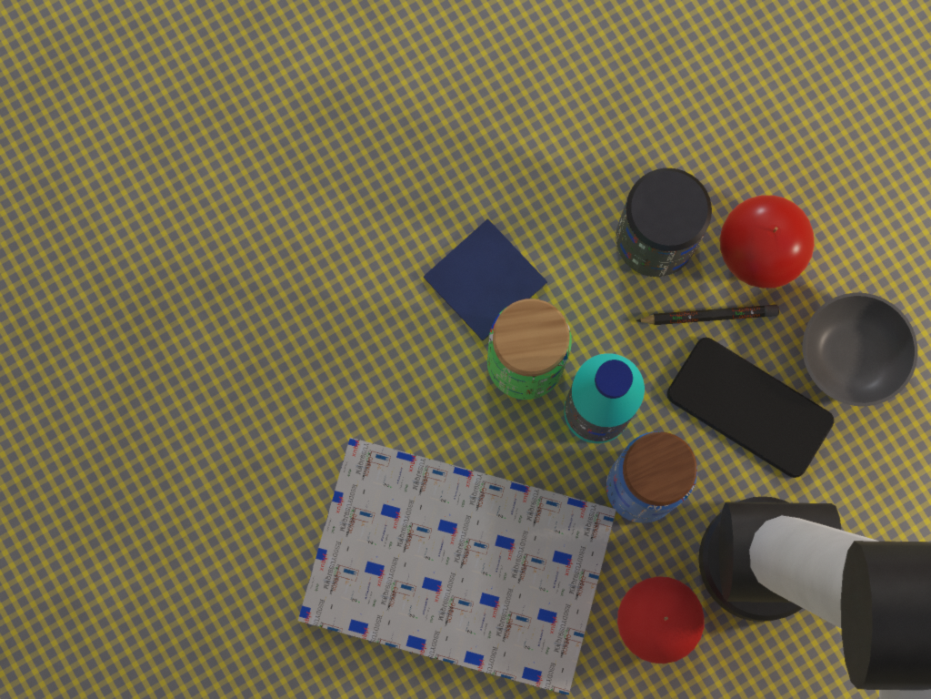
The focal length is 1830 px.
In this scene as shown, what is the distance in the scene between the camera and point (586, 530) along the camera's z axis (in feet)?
5.30

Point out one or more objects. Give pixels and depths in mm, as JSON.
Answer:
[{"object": "tile", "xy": [484, 278], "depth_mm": 1667}, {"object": "bottle", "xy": [604, 398], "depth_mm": 1491}]

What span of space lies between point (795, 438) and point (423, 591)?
0.36 metres

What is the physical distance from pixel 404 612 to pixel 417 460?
135 millimetres

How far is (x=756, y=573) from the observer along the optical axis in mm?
1465

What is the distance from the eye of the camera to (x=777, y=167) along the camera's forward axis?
1691 millimetres

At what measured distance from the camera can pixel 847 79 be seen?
1.71 m

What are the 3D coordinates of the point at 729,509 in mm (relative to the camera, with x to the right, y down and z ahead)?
(218, 132, 1506)

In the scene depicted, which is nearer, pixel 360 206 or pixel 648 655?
pixel 648 655

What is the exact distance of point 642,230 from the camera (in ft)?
5.14

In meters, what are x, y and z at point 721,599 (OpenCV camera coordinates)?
(0.222, 0.217, 1.588)

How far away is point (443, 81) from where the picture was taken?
5.591 ft

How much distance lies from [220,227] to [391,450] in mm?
263

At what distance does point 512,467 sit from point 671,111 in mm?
365

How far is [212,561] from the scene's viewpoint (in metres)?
1.62

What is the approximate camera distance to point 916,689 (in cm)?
101.6
